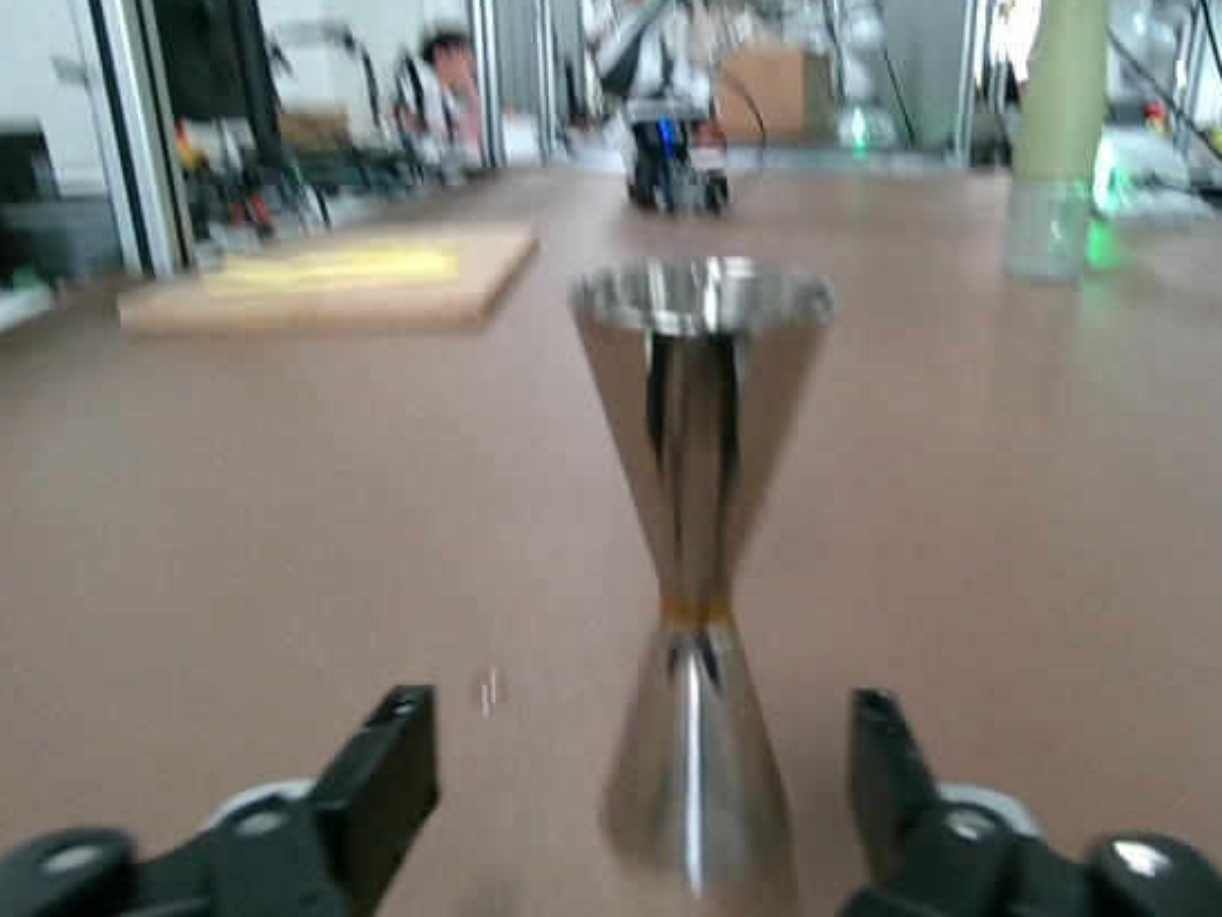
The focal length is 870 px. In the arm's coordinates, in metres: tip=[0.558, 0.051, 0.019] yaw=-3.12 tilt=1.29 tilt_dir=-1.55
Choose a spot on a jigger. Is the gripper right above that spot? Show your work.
Jigger: at (699, 349)
Spot straight below the gripper: (649, 847)
Error right in the image ≈ 0.011 m
Error up in the image ≈ 0.010 m
Image right, in the arm's axes = (cos(yaw), sin(yaw)) = (cos(-3.12), sin(-3.12)) = (-1.000, -0.022)
Image up, in the arm's axes = (-sin(yaw), cos(yaw)) = (0.022, -1.000)
Move = error right * image right + error up * image up = 0.011 * (-1.000, -0.022) + 0.010 * (0.022, -1.000) = (-0.011, -0.010) m
Goal = tip + move = (0.558, 0.051) + (-0.011, -0.010) = (0.547, 0.041) m
Distance to move = sqrt((-0.011)^2 + (-0.010)^2) = 0.015 m
Lined up (within 0.02 m)? 0.015 < 0.02, so yes
